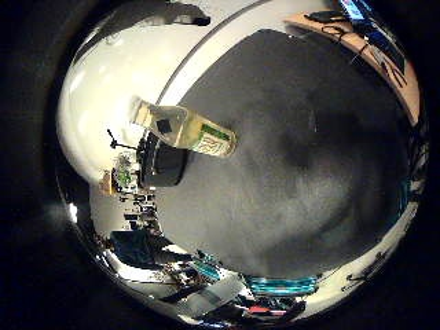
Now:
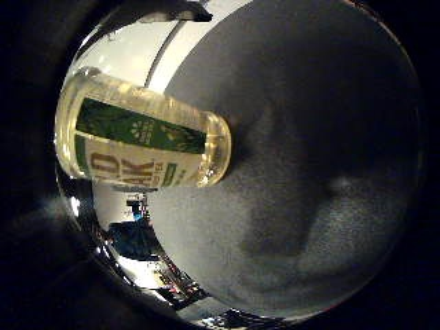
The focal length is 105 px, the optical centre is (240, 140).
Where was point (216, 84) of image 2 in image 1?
[225, 115]
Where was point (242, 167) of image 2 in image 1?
[239, 147]
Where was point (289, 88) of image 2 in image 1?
[253, 120]
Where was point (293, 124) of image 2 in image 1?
[253, 132]
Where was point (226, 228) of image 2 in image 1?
[234, 174]
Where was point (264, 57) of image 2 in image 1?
[246, 105]
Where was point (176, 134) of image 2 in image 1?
[221, 135]
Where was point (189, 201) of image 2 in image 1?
[213, 173]
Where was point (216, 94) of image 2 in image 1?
[226, 120]
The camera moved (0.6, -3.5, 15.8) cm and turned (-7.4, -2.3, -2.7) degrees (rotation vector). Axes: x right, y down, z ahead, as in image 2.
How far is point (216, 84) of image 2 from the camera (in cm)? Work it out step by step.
Same point in image 1: (225, 115)
Lens distortion: too large to triangulate
Estimated depth ≈ 13.1 cm
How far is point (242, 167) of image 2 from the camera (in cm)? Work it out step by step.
Same point in image 1: (239, 147)
Lens distortion: small
With the camera's turn undone = (239, 147) rotated by (7.4, 2.3, 2.7) degrees = (243, 133)
Disparity in y = 133 - 167 = -34 px
Pixels from centre = 133 - 140 = -7 px
Depth = (focal length * move down - pixels from centre * move ahead) / disparity = (105 * (-3.5) - (-7) * 15.8) / (-34) = (-367.5 - (-110.6)) / (-34) = -256.9 / (-34) = 7.6 cm
